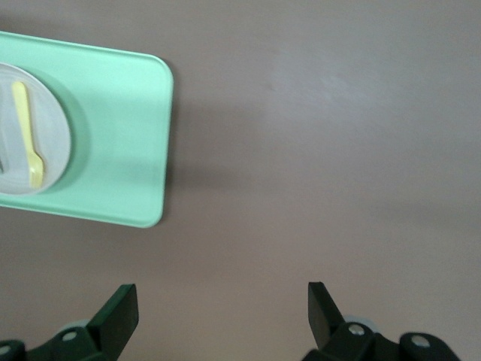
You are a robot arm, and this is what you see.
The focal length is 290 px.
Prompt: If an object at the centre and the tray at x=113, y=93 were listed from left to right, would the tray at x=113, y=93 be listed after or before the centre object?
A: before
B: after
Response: A

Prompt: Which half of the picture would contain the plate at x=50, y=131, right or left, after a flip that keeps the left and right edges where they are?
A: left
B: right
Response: A

